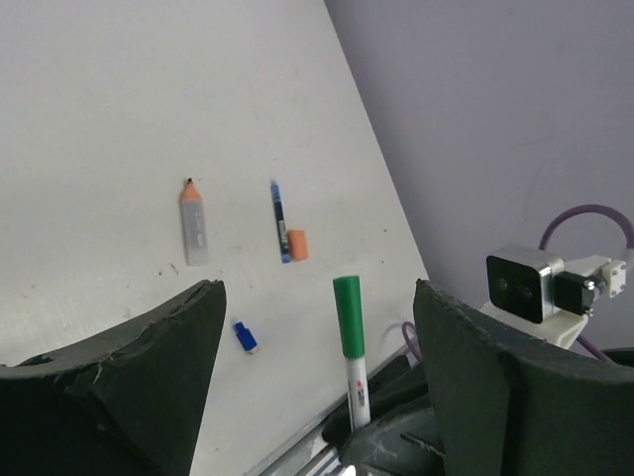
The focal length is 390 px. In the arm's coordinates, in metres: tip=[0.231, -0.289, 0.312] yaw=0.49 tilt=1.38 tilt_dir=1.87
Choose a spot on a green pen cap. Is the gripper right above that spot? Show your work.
Green pen cap: at (347, 287)
Where the gripper would land: (93, 359)
Gap right in the image ≈ 0.029 m
Gap up in the image ≈ 0.010 m
Image right, in the arm's axes = (cos(yaw), sin(yaw)) = (cos(0.49), sin(0.49)) = (0.882, 0.471)
Image up, in the arm's axes = (-sin(yaw), cos(yaw)) = (-0.471, 0.882)
Move = gap right × image right + gap up × image up = 0.029 × (0.882, 0.471) + 0.010 × (-0.471, 0.882) = (0.021, 0.022) m
Target = tip + move = (0.231, -0.289) + (0.021, 0.022) = (0.252, -0.267) m
Distance to move = √(0.021² + 0.022²) = 0.030 m
Lined up (within 0.02 m)? 0.030 ≥ 0.02, so no
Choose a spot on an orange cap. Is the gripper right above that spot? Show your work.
Orange cap: at (298, 243)
Where the gripper would land: (93, 359)
Gap right in the image ≈ 0.213 m
Gap up in the image ≈ 0.173 m
Image right, in the arm's axes = (cos(yaw), sin(yaw)) = (cos(0.49), sin(0.49)) = (0.882, 0.471)
Image up, in the arm's axes = (-sin(yaw), cos(yaw)) = (-0.471, 0.882)
Move = gap right × image right + gap up × image up = 0.213 × (0.882, 0.471) + 0.173 × (-0.471, 0.882) = (0.106, 0.253) m
Target = tip + move = (0.231, -0.289) + (0.106, 0.253) = (0.337, -0.036) m
Distance to move = √(0.106² + 0.253²) = 0.274 m
Lined up (within 0.02 m)? 0.274 ≥ 0.02, so no
